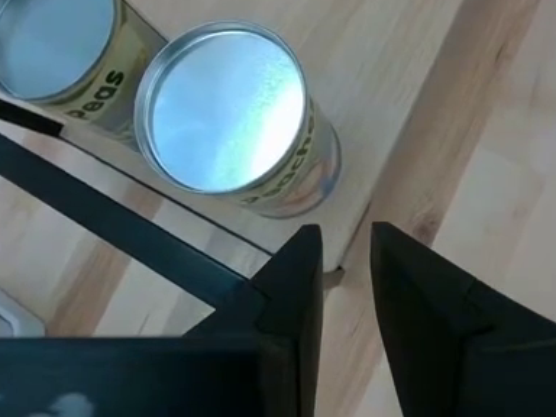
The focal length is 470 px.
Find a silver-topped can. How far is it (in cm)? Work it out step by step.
Location: (236, 141)
Edges: (155, 168), (306, 91)
Span in the image = sqrt((306 - 155)^2 + (168 - 91)^2) = 169 px
Real span ≈ 6.4 cm
Depth = focal length * real span / span in the image = 470 * 6.4 / 169 = 17.8 cm
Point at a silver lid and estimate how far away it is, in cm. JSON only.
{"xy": [51, 7], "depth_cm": 20.6}
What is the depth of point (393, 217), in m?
0.293
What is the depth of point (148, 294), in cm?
31.5
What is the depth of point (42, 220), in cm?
34.3
